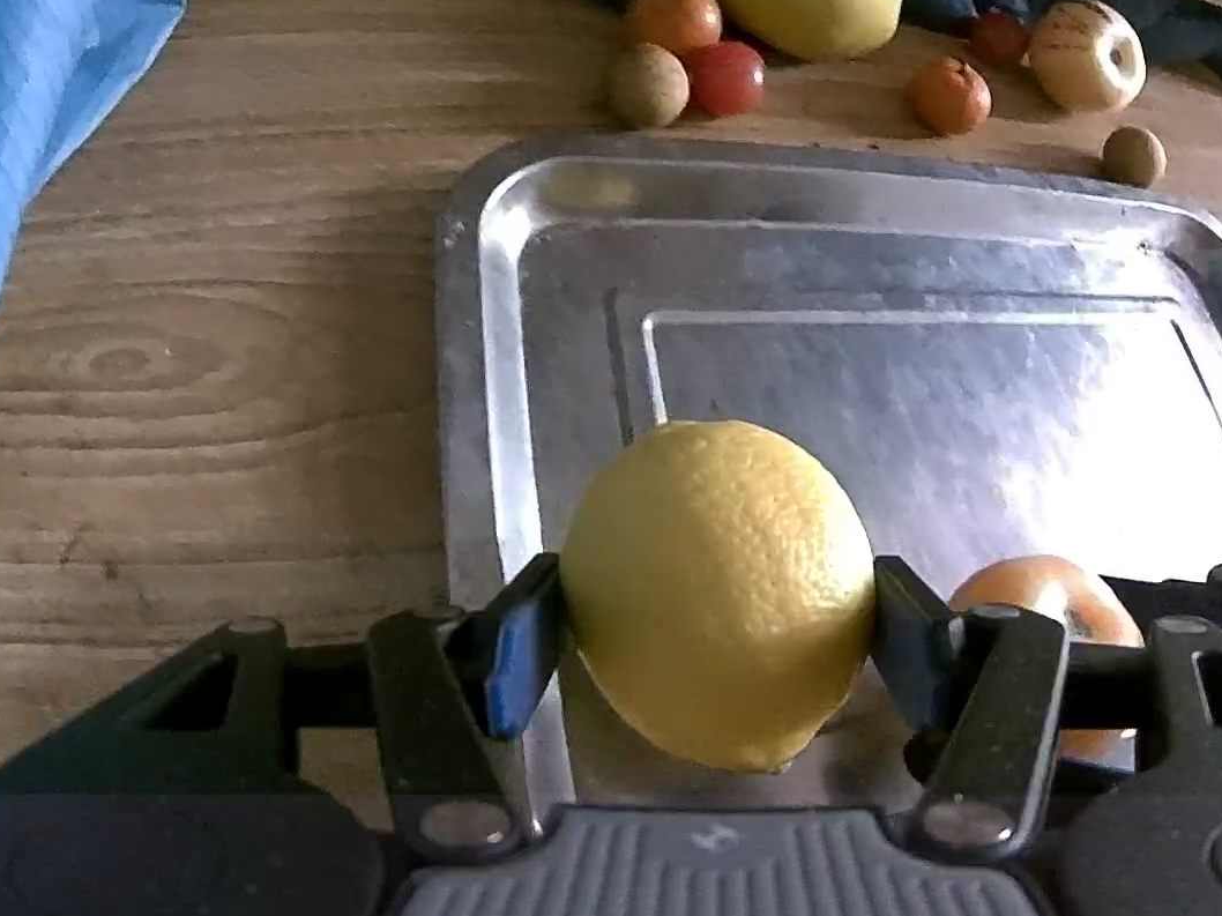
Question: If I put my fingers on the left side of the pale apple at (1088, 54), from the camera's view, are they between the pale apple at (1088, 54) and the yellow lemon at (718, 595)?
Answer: Yes.

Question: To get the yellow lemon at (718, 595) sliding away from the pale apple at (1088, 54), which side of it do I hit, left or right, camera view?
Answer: Right.

